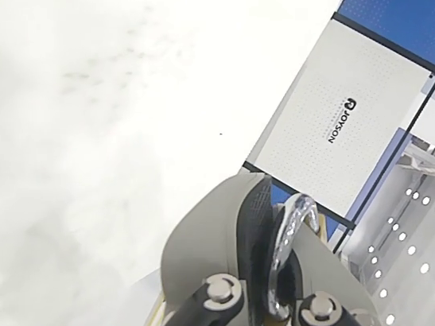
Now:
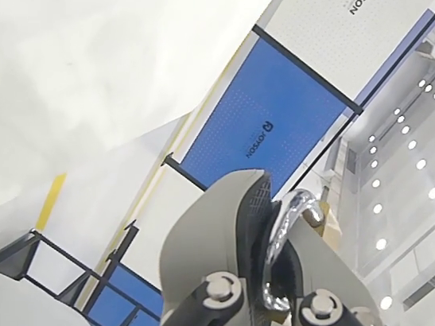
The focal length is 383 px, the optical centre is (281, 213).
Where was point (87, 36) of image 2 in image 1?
[95, 206]
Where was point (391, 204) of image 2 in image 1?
[403, 313]
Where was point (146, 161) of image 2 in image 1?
[148, 300]
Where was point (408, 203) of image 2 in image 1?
[420, 310]
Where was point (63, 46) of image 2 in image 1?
[74, 218]
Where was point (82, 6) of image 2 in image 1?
[91, 186]
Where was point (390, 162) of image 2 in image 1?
[394, 270]
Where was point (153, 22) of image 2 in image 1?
[149, 186]
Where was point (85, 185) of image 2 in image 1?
out of view
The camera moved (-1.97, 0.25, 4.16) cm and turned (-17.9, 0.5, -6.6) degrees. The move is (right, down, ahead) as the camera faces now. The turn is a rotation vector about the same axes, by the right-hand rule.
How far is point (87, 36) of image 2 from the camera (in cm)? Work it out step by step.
Match in image 1: (95, 206)
Lens distortion: too large to triangulate
Depth: about 28.0 cm
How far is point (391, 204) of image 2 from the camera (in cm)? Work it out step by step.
Match in image 1: (403, 313)
Lens distortion: small
Corrected for the turn = (403, 313) rotated by (17.9, -0.5, 6.6) degrees = (390, 204)
Parallax in x = 390 - 391 = -1 px, too small to triangulate
Depth: about 1045.9 cm
